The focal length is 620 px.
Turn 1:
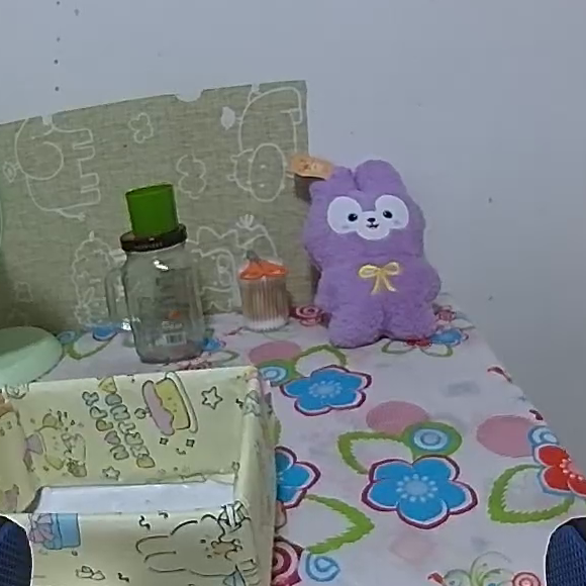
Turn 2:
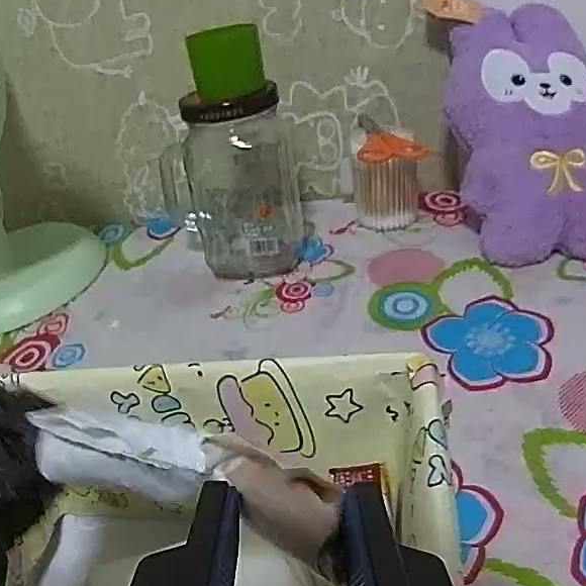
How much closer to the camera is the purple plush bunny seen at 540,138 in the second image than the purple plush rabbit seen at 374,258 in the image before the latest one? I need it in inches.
9.6 inches
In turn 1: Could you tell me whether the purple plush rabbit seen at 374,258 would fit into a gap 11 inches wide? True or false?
true
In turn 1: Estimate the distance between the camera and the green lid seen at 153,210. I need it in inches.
24.2 inches
